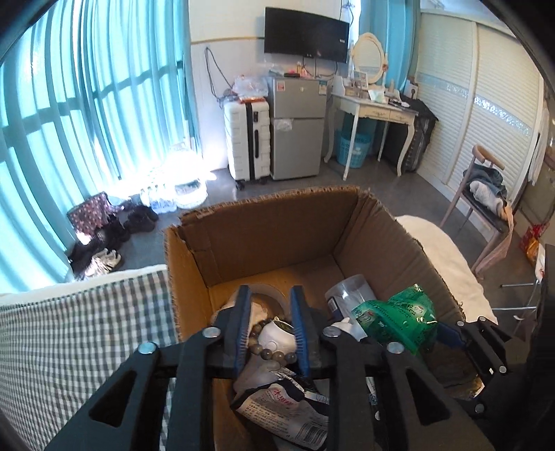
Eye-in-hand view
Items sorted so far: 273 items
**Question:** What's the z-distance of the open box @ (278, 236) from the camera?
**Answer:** approximately 0.26 m

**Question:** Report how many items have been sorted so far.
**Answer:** 273 items

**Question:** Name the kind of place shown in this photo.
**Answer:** A room in a home

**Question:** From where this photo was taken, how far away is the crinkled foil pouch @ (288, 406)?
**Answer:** approximately 0.14 m

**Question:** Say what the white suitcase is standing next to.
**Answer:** A small grey fridge

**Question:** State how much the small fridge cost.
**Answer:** Can't tell from the photo

